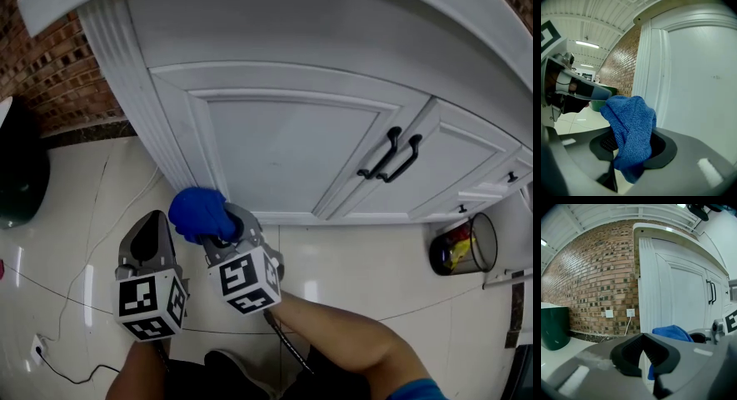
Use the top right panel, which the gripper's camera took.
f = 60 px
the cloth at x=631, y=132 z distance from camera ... 2.4 in
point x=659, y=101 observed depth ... 4.5 in
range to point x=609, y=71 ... 75.1 in
